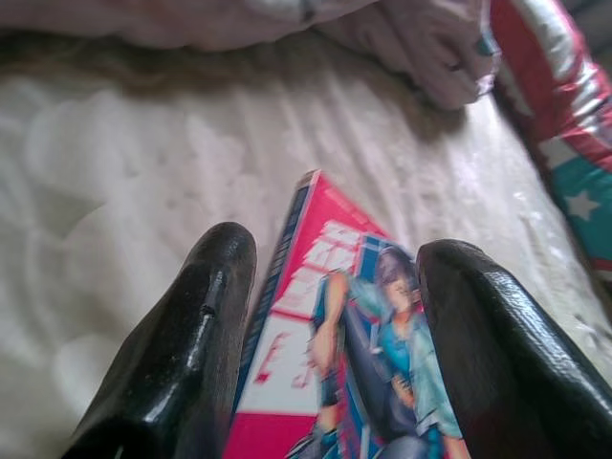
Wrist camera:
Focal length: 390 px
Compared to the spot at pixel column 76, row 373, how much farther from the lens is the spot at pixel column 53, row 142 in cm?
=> 2.2cm
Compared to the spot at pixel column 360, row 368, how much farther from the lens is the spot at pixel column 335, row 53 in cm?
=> 15.5cm
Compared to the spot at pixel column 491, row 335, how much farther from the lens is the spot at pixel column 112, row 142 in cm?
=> 8.3cm
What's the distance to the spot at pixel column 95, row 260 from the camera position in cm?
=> 12.4cm
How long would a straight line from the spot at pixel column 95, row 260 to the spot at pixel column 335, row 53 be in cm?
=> 28.1cm
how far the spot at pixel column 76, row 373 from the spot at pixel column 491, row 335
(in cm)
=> 10.9cm
